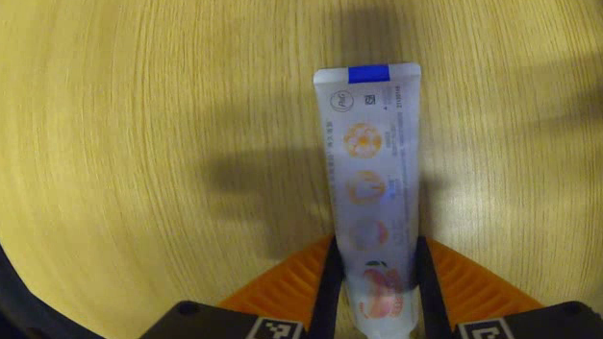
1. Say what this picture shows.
A white squeeze tube lies on a light wooden surface between the orange and black fingers of a gripper.
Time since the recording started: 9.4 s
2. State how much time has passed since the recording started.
9.4 seconds have passed since the recording started.
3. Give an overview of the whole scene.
A gripper with orange and black fingers reaches in from the bottom of the view, with its fingers on either side of a white tube. The tube has printed text, orange round pictures and a blue strip at its far end. It rests on a light brown wooden surface with soft shadows across it.
4. Measure the straight-line distance from the spot at (566,58) to the white toothpaste tube at (370,162).
That's roughly 5 inches.
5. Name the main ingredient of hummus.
Chickpeas
6. How far away from the viewer does the spot at (394,122) sit?
Close to 4 inches.
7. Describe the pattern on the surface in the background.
It has fine, streaky wood grain lines.
